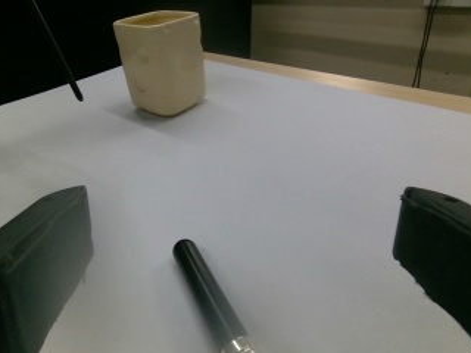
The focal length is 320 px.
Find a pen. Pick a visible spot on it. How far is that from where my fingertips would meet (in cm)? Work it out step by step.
Where the fingertips would meet: at (238, 194), depth ≈ 11.2 cm
Pen: at (227, 330), depth ≈ 15.7 cm
Ahead = object depth - fingertip depth = 15.7 - 11.2 = 4.5 cm
Right of the fingertips ≈ -0.2 cm
Down from the fingertips ≈ 7.0 cm
Distance = √(ahead² + right² + down²) = √(4.5² + (-0.2)² + 7.0²) = 8.3 cm
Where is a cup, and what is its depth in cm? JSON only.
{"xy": [158, 36], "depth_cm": 34.1}
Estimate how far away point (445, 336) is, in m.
0.159
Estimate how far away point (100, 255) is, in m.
0.226
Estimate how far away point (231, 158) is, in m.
0.312
